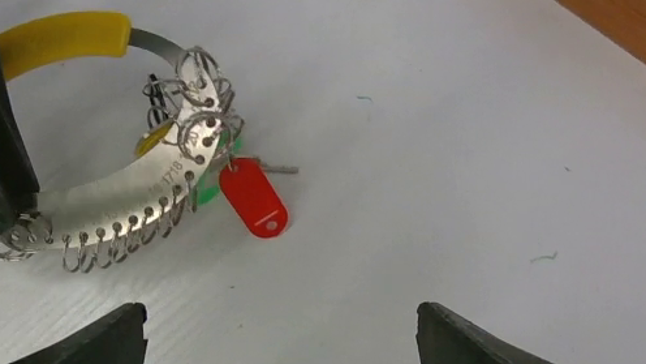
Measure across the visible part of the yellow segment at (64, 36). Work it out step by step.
Physical span ≈ 1.7 cm
Opposite edges: (59, 15), (69, 58)
Span in the image = √((69 − 59)² + (58 − 15)²) = 44 px
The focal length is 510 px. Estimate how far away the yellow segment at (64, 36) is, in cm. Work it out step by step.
Distance from the camera = focal length × physical span ÷ span in the image = 510 × 1.7 ÷ 44 = 19.7 cm
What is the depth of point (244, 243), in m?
0.270
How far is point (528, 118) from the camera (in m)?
0.303
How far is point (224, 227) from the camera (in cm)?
27.2
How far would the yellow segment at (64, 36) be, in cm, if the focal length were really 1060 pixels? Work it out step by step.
Distance from the camera = focal length × physical span ÷ span in the image = 1060 × 1.7 ÷ 44 = 41.0 cm
